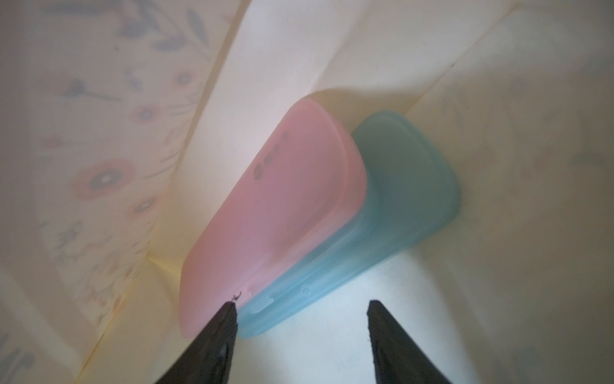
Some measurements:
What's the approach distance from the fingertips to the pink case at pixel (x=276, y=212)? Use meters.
0.04
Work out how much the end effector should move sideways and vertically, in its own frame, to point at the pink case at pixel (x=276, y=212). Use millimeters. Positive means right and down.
(-16, -24)
